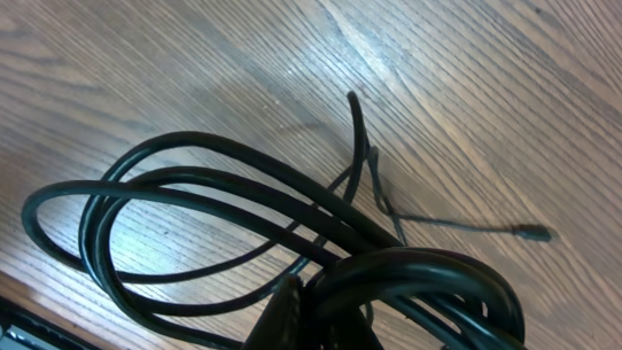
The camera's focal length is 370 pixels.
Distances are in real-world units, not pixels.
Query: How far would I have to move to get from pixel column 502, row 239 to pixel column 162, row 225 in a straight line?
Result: I get 12.4 in.
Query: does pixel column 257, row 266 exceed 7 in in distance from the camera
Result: Yes
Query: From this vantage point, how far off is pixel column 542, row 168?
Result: About 13.4 in from the camera.
